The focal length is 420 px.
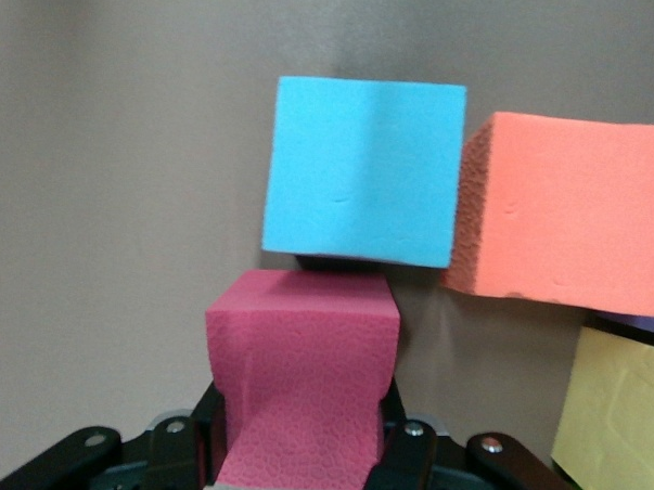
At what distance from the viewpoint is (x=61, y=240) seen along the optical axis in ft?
0.681

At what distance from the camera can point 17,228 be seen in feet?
0.688

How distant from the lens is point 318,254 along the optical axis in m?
0.138

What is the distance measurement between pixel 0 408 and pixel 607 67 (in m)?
0.329

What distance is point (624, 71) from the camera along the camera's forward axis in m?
0.185

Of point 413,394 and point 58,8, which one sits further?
point 58,8

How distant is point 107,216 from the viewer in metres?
0.206

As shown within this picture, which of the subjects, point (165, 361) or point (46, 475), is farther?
point (165, 361)

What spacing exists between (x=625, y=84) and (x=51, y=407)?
30.9 cm

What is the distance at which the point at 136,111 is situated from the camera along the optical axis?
0.206m

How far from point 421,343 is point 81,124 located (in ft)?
0.642

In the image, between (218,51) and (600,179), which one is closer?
(600,179)

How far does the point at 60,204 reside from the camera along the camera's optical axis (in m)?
0.208

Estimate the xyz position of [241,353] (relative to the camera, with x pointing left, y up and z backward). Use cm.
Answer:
(2.6, -3.3, -12.7)

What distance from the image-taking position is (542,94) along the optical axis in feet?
0.617

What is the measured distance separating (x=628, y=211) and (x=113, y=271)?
21.3 cm

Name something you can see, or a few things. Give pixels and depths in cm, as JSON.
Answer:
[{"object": "dark pink block", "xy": [304, 383], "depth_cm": 12.8}]

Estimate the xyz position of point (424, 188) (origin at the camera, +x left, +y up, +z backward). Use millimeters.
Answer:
(-31, 18, -132)
